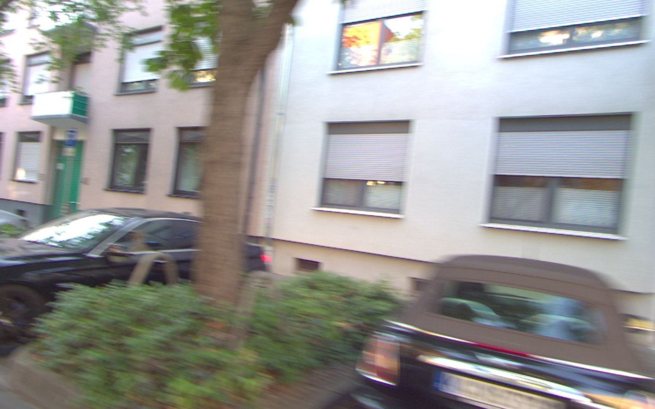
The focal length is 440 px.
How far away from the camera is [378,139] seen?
9.46m

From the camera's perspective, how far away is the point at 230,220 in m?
3.44

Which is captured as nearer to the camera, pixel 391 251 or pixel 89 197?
pixel 391 251

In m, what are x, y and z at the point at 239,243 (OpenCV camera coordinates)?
(-0.71, 0.30, 3.49)

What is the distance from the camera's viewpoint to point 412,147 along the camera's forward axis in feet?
29.2

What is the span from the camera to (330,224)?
9.74 metres

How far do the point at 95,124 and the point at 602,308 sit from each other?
16.0 m

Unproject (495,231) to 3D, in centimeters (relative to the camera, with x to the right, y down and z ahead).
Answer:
(303, 47, 791)

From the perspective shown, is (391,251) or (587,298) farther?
(391,251)

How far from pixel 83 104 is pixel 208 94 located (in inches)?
554

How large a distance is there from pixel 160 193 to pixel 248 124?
1027cm

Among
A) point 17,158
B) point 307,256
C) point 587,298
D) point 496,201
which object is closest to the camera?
point 587,298

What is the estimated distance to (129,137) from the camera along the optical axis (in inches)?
551

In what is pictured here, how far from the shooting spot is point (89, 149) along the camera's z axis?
49.4 feet

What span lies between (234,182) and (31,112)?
18.1 metres

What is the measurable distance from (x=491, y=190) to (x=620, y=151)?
6.66 feet

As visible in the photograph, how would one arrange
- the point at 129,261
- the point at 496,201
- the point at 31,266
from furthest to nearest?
1. the point at 496,201
2. the point at 129,261
3. the point at 31,266

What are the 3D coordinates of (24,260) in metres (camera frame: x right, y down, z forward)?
(-2.89, 0.52, 4.15)

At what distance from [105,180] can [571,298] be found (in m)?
14.9

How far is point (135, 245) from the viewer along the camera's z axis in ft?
18.3

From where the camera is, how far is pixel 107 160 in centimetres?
1445

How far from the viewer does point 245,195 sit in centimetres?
360

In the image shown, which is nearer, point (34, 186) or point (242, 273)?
point (242, 273)
